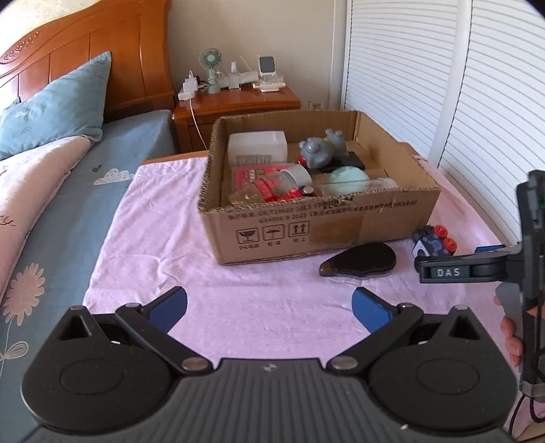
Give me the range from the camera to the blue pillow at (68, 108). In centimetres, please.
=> The depth is 62.6 centimetres.
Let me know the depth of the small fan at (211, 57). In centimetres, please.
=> Close to 84.8 centimetres.
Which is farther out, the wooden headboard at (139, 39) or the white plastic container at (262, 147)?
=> That's the wooden headboard.
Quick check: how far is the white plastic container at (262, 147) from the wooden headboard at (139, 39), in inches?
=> Estimated: 36.3 inches.
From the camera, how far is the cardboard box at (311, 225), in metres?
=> Maybe 0.234 metres.
